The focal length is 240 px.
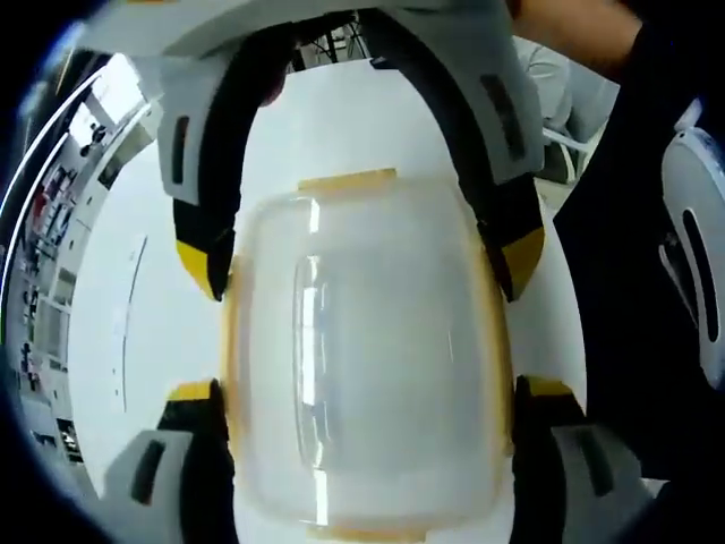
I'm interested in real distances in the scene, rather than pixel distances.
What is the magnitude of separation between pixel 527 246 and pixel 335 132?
0.277m

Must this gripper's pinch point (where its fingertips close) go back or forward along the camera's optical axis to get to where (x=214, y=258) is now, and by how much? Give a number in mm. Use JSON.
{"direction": "back", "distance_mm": 21}

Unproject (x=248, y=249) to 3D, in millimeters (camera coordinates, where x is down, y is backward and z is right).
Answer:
(-22, -220, -121)

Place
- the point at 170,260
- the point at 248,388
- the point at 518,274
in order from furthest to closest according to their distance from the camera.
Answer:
1. the point at 170,260
2. the point at 248,388
3. the point at 518,274

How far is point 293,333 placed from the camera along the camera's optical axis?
176 millimetres

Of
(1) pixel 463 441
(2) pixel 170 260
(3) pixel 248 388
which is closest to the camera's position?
(1) pixel 463 441

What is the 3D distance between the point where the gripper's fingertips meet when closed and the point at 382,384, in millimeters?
41

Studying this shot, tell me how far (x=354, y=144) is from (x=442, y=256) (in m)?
0.173

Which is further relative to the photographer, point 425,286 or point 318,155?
point 318,155

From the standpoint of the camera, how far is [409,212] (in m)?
0.211

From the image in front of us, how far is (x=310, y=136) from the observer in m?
0.276

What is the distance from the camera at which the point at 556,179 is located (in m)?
0.623

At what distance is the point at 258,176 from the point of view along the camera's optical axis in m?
0.261

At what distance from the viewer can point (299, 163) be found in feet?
0.844

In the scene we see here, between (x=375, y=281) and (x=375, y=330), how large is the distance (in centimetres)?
3.9

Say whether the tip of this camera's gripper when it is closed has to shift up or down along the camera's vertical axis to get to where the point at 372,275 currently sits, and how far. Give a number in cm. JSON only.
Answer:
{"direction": "up", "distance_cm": 4.7}

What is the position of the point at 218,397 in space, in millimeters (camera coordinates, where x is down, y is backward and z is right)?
(55, -80, -67)

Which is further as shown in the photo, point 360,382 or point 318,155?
point 318,155

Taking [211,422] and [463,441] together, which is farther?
[463,441]

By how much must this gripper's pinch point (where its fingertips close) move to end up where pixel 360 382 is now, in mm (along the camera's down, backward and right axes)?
(27, -31, -3)

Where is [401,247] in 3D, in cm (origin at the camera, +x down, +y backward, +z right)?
(-2.1, -19.9, 2.8)

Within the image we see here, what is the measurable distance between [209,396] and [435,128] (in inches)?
13.04

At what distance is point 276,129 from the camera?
0.982 feet

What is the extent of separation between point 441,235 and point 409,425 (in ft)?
0.504

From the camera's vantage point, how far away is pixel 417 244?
19.8 centimetres

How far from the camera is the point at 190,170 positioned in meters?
0.069

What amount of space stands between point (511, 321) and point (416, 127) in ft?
0.809
